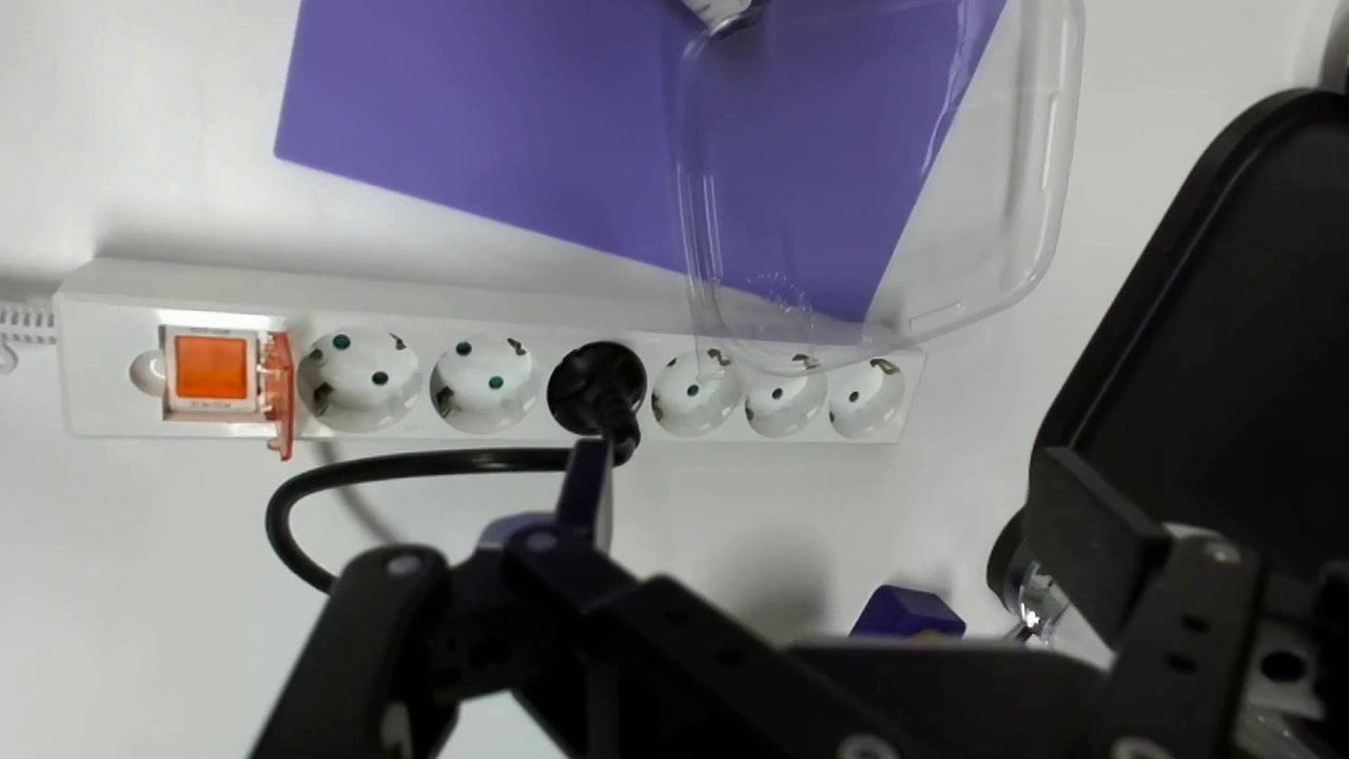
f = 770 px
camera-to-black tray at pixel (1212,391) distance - 16 inches.
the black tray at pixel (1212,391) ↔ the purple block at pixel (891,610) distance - 8 inches.
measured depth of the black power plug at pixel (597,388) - 11 inches.
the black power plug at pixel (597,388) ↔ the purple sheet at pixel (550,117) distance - 4 inches.
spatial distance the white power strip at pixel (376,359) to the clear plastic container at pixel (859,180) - 9 inches.
